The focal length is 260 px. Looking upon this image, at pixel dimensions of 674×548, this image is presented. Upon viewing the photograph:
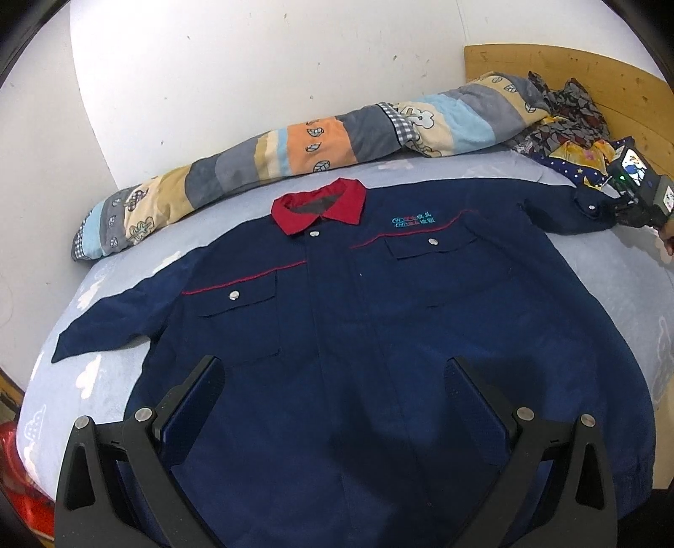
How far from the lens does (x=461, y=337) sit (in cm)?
22.9

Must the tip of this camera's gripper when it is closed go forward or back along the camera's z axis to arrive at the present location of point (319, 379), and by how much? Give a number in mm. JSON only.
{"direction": "forward", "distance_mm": 99}

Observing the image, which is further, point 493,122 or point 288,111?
point 288,111

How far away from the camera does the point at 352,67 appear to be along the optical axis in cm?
90.3

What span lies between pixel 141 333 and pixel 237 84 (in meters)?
1.122

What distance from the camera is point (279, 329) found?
286mm

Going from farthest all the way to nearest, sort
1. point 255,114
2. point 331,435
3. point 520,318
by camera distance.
point 255,114 > point 520,318 > point 331,435

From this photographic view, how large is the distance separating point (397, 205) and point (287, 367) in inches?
12.89

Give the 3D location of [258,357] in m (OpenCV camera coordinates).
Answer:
(-0.083, 0.081, 0.262)

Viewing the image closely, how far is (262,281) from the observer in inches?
13.90

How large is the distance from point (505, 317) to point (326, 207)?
0.349m

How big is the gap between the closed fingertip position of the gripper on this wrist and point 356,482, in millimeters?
123

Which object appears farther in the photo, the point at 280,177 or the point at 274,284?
the point at 280,177

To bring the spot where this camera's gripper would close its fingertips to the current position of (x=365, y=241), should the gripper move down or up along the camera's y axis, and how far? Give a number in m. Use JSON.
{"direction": "up", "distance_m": 0.092}

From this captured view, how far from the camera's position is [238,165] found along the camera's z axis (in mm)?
639

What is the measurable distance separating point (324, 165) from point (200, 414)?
2.244ft

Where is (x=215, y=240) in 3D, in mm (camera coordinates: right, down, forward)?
(-249, -83, 491)

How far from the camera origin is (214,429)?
0.204 metres

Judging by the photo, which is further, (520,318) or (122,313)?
(122,313)

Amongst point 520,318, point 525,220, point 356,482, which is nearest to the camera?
point 356,482

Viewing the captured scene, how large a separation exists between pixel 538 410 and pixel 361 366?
175 millimetres

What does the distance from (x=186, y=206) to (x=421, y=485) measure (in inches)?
32.70

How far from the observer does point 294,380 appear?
233 mm

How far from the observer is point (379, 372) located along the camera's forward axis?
223 millimetres

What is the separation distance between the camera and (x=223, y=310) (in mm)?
327

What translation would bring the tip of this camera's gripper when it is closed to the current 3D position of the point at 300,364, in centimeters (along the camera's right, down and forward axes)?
(-3.5, 4.7, 11.5)

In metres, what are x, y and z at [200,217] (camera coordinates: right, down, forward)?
(-0.390, -0.184, 0.660)
